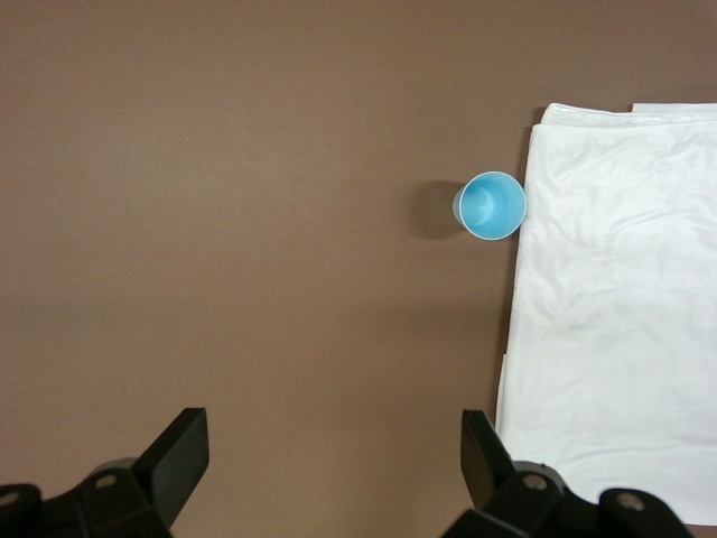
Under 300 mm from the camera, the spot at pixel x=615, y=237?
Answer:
No.
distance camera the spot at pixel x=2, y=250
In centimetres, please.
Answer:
57.6 cm.
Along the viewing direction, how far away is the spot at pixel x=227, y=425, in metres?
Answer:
0.613 m.
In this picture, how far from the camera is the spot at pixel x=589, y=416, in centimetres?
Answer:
59.7 cm.
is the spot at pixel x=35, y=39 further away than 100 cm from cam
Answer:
No.
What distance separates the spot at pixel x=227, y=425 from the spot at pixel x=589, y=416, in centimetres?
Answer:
50.6 cm.
